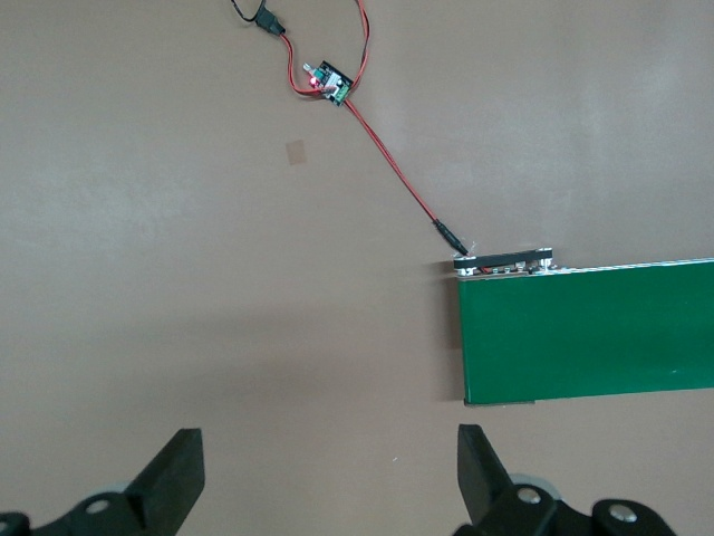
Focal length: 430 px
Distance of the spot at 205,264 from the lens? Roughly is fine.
approx. 59 centimetres
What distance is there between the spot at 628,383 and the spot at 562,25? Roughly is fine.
approx. 44 centimetres
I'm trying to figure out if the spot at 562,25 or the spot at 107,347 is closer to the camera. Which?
the spot at 562,25
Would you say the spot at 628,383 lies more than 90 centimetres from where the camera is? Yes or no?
no
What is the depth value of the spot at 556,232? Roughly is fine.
approx. 55 centimetres
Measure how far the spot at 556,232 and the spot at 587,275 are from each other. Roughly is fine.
approx. 8 centimetres
